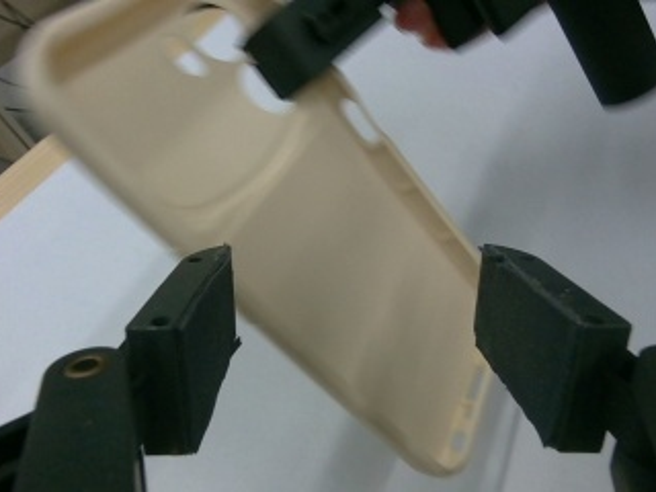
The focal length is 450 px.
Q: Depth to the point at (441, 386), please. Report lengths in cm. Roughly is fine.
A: about 17 cm
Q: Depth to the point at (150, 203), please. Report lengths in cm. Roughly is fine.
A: about 11 cm
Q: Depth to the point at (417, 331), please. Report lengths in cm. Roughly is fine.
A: about 17 cm
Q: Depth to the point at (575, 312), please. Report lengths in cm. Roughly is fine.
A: about 7 cm
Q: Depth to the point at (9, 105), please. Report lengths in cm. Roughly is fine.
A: about 181 cm
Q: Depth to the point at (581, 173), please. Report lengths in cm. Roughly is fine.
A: about 28 cm
